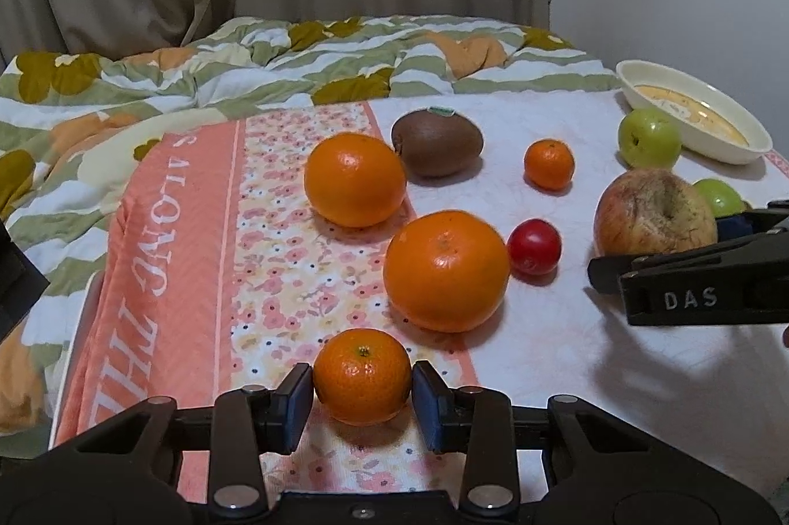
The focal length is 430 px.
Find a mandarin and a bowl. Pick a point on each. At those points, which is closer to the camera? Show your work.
Mandarin: pixel (353, 174), depth ≈ 22.3 cm
Bowl: pixel (635, 73), depth ≈ 38.6 cm
Depths: 22.3 < 38.6
Answer: mandarin
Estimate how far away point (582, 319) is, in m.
0.20
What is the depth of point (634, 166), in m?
0.28
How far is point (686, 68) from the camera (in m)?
0.76
